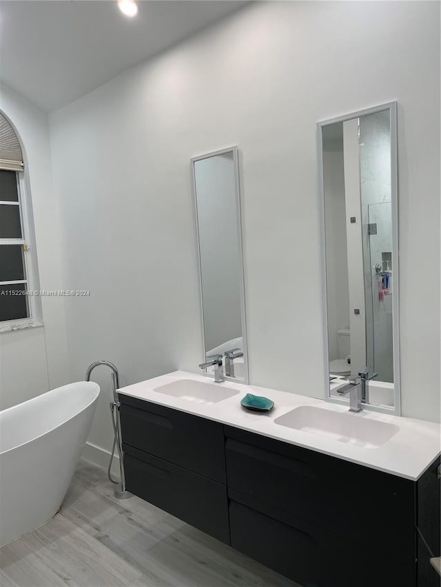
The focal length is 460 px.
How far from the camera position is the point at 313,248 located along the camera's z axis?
2.03 m

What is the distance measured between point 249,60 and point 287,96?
0.31m

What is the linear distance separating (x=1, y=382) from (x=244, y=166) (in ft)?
7.86

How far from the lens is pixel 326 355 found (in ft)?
6.66

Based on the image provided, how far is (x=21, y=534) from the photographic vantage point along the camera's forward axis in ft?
8.69

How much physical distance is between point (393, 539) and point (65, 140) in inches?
127

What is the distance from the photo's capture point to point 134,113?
2838mm

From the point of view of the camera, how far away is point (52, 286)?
142 inches

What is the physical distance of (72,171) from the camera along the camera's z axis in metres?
3.38

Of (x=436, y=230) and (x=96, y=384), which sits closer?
(x=436, y=230)

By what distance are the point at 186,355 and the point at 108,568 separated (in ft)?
3.81

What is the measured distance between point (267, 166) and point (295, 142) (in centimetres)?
18

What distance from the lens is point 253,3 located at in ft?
6.95

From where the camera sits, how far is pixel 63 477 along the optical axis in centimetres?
275

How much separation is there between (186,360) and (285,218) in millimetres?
1091

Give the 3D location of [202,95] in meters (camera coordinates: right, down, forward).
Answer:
(-0.09, -1.05, 2.42)

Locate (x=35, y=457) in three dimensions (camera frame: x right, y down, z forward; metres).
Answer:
(-1.01, 0.90, 2.50)

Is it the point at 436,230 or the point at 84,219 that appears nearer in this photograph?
the point at 436,230

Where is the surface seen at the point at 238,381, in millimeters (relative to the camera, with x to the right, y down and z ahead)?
(97, 470, 2436)

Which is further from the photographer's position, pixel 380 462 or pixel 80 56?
pixel 80 56

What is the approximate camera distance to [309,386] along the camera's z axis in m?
2.12

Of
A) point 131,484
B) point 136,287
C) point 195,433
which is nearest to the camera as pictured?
point 195,433

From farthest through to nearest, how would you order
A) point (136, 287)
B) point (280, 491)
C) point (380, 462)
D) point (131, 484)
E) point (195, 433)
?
1. point (136, 287)
2. point (131, 484)
3. point (195, 433)
4. point (280, 491)
5. point (380, 462)
